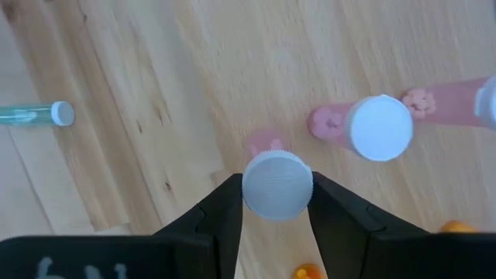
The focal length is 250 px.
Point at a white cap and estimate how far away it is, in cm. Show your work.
Position in the image: (277, 177)
Edges: (242, 185), (312, 185)
Size in pixels = 312 − 242 = 70 px
Real size ≈ 2.6 cm
Depth = focal length × real size ÷ size in pixels = 250 × 2.6 ÷ 70 = 9.3 cm
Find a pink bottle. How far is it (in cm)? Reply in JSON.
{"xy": [457, 103], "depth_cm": 12.1}
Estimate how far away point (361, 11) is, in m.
0.153
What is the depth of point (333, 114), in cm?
13.4
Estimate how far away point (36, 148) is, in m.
0.284
